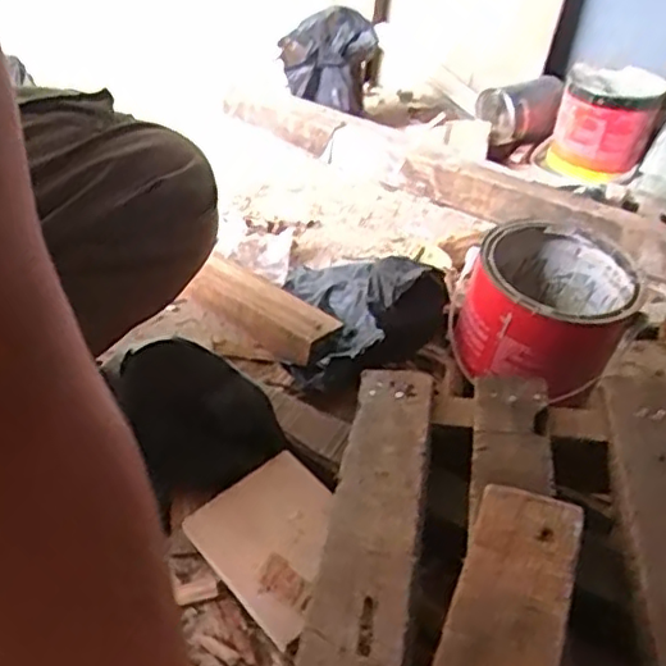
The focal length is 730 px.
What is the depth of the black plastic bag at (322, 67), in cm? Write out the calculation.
Edges: (339, 5), (339, 111)
True size ~ 18.8 cm
Size in pixels = 111 - 5 = 106 px
Distance from the camera = focal length * true size / size in pixels = 730 * 18.8 / 106 = 129.5 cm
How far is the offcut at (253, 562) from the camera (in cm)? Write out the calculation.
Edges: (194, 511), (300, 636)
True size ~ 13.0 cm
Size in pixels = sqrt((300 - 194)**2 + (636 - 511)**2) = 164 px
Distance from the camera = focal length * true size / size in pixels = 730 * 13.0 / 164 = 57.9 cm
